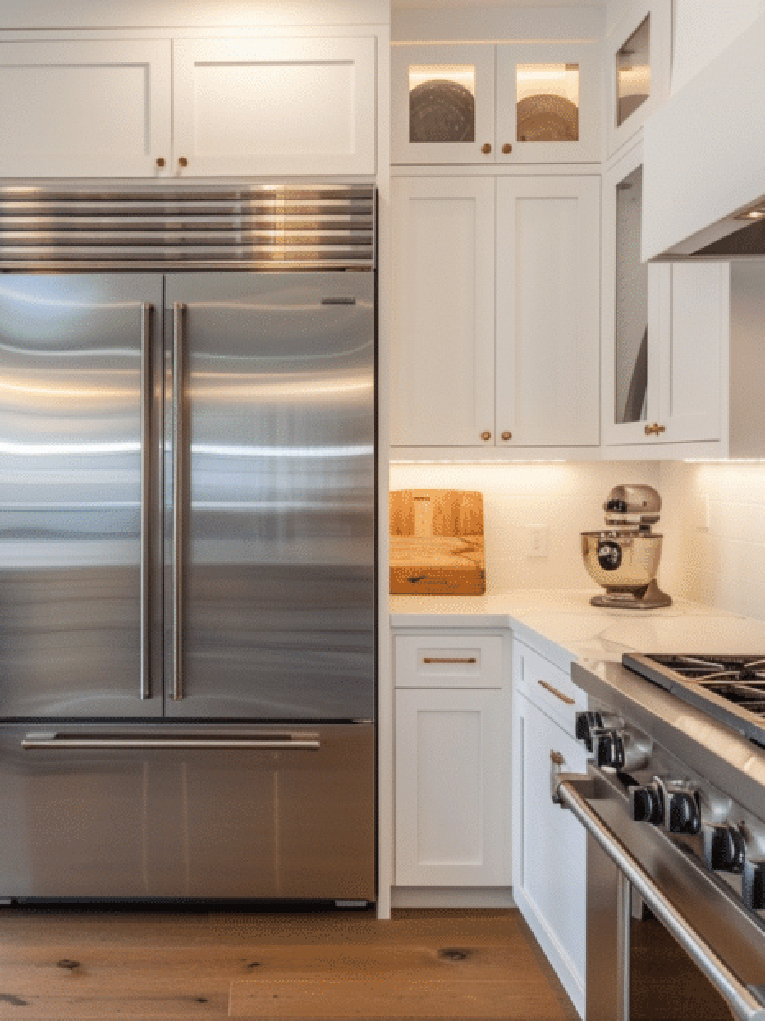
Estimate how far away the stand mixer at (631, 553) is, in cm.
311.9
